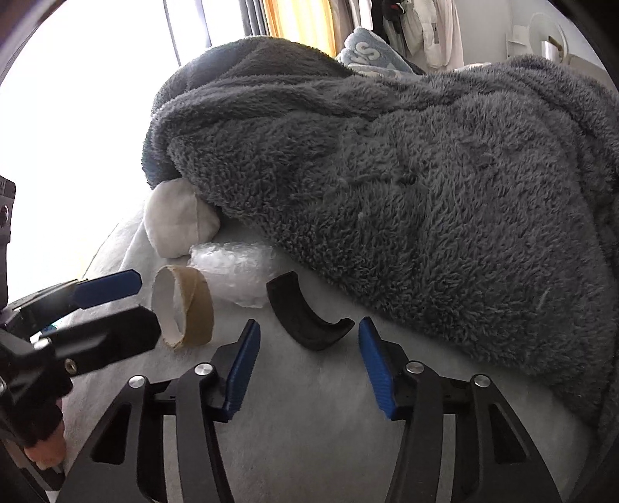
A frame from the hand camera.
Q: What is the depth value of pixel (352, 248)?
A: 113 mm
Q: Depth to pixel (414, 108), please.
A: 129 mm
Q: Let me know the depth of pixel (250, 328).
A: 105 mm
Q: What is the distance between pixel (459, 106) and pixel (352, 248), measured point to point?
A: 121 mm
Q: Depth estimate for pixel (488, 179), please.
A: 82 mm
